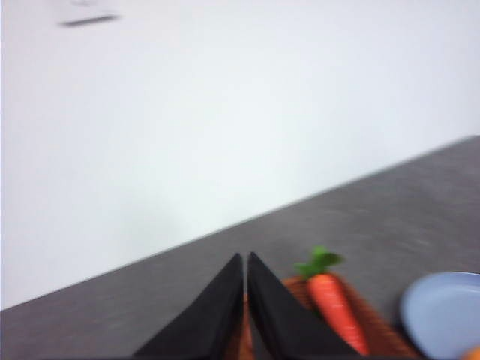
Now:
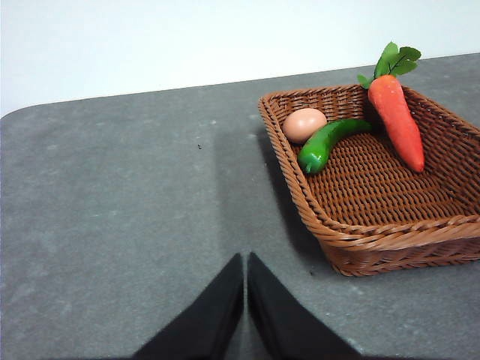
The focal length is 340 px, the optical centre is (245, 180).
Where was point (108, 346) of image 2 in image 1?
out of view
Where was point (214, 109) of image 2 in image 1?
[172, 296]
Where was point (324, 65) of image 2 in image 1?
[261, 211]
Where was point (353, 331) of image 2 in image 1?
out of view
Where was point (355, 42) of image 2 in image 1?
[282, 188]
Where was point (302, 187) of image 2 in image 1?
out of view
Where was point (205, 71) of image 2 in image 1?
[156, 242]
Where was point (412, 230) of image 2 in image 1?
out of view
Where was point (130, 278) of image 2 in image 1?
out of view
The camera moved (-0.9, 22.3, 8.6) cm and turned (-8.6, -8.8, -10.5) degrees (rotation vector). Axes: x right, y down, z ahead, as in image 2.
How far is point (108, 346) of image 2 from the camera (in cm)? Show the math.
Same point in image 1: out of view, so can't triangulate
Depth by eye: about 23.1 cm
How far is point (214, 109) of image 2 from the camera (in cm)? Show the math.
Same point in image 1: (172, 296)
Lens distortion: small
With the camera's turn undone = (172, 296) rotated by (8.6, 8.8, 10.5) degrees = (213, 230)
Disparity in y = 230 - 109 = 121 px
Pixels from centre = 230 - 180 = 50 px
Depth = (focal length * move down - pixels from centre * move ahead) / disparity = (340 * 22.3 - 50 * 8.6) / 121 = (7582 - 430) / 121 = 7152 / 121 = 59.1 cm
